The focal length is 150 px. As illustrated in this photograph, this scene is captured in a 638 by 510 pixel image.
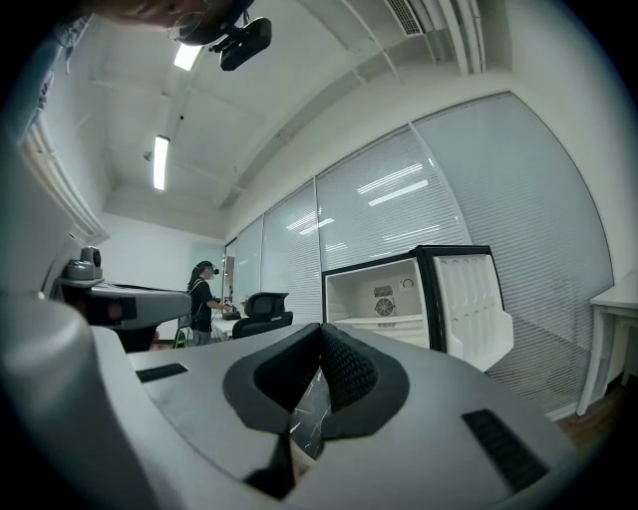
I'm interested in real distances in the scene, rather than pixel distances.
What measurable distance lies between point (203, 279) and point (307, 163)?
1889mm

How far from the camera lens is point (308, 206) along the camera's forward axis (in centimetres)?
160.5

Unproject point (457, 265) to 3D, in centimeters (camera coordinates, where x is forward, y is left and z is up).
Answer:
(39.4, -44.6, -4.4)

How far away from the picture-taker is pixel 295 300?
147.6cm

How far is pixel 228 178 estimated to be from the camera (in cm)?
268.0

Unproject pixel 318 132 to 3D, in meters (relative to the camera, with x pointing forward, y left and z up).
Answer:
(1.751, 0.039, 1.642)

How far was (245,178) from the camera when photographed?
290.8 centimetres

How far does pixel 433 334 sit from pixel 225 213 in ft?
15.34

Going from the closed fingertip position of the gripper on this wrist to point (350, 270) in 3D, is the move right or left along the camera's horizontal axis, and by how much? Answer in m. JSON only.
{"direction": "right", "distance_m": 0.126}

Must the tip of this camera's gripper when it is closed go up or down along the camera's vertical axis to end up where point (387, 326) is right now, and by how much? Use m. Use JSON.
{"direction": "down", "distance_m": 0.297}

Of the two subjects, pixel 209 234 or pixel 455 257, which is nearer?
pixel 455 257

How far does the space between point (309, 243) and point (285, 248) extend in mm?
387

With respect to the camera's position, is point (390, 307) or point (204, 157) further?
point (204, 157)

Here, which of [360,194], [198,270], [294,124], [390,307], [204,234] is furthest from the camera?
[204,234]

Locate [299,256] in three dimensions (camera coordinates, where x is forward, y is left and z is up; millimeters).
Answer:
(1552, 227, -47)

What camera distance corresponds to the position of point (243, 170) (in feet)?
8.25

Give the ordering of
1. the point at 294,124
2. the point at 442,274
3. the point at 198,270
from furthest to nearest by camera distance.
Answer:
1. the point at 294,124
2. the point at 198,270
3. the point at 442,274

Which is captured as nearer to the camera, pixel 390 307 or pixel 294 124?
pixel 390 307

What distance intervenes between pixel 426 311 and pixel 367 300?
0.35 meters

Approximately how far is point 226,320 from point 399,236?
2.01 meters

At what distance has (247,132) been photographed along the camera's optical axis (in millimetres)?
1892

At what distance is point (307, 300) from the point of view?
1376mm

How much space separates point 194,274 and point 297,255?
4.283 feet

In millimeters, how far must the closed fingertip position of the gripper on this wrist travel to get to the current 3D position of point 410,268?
497

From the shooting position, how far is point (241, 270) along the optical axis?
2.46m

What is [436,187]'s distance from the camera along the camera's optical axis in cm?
81.7

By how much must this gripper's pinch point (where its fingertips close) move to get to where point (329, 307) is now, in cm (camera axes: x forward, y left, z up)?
(52.2, -4.2, -18.8)
